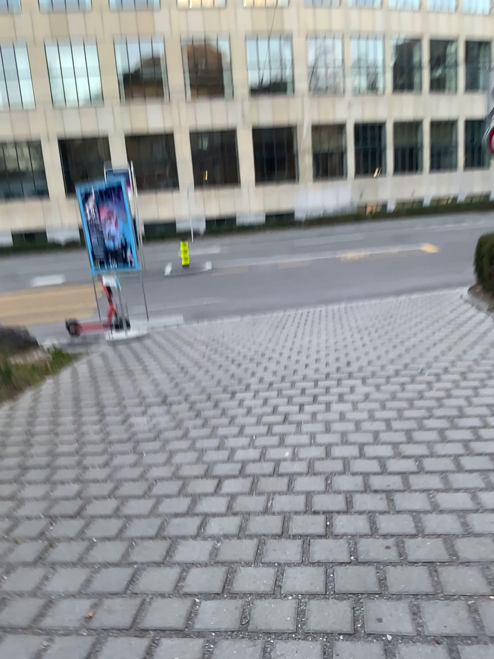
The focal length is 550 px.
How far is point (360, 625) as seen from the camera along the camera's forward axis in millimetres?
1860

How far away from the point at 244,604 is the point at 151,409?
2.50m

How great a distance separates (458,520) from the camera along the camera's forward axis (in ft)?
8.00

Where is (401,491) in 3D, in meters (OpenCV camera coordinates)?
(0.77, 0.84, 2.72)

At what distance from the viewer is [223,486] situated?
2967mm

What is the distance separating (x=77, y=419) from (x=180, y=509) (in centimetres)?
182

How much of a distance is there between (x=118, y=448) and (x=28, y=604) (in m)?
1.51

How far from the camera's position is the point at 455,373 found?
446 centimetres

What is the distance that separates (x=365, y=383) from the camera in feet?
14.6

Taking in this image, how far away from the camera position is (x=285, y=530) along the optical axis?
8.14ft

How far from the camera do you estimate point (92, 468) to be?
3352mm

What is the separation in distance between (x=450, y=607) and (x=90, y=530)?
5.35 ft

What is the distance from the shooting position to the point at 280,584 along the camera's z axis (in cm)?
211

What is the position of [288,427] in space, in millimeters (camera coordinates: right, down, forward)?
(286, 711, 3723)

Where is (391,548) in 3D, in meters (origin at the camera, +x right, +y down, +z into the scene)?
(0.60, 0.93, 2.28)

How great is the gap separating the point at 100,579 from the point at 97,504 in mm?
662

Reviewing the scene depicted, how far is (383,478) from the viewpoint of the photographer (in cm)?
287
